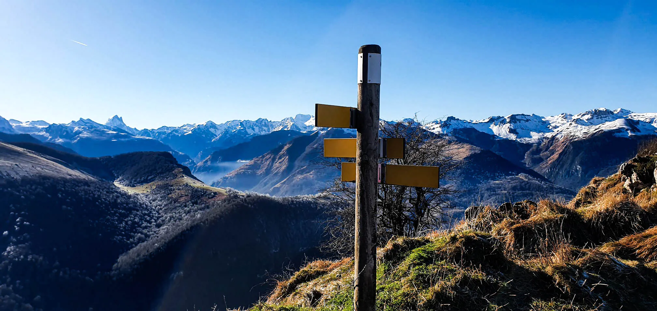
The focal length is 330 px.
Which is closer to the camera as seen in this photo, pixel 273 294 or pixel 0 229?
pixel 273 294

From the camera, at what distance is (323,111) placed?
330 centimetres

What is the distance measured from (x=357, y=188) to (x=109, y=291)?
91.2 metres

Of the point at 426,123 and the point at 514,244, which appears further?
the point at 426,123

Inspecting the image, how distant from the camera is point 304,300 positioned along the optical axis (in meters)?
5.57

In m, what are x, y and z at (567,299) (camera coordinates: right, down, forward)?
(2.97, 1.79, 4.07)

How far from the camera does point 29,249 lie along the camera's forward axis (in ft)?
242

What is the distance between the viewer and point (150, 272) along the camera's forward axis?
78625 mm

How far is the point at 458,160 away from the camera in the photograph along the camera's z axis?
18.5 m

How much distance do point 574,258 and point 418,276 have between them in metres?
2.34

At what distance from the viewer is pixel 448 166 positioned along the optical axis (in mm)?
16125

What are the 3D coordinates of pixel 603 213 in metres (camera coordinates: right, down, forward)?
(5.06, 1.06, 6.02)

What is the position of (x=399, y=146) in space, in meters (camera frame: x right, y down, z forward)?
(0.76, -0.10, 3.54)

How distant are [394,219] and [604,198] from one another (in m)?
7.57

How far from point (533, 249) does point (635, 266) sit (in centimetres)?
127

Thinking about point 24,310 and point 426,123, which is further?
point 24,310

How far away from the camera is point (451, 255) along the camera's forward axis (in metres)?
5.00

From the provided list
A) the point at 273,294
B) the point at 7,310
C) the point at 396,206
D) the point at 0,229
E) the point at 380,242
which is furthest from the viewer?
the point at 0,229

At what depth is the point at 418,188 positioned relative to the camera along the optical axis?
13344mm

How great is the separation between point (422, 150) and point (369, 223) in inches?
469

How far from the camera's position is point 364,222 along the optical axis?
3.61 meters

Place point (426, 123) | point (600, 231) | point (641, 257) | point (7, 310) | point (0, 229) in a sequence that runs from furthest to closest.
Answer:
point (0, 229) > point (7, 310) > point (426, 123) > point (600, 231) > point (641, 257)

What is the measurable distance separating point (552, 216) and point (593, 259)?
57.0 inches
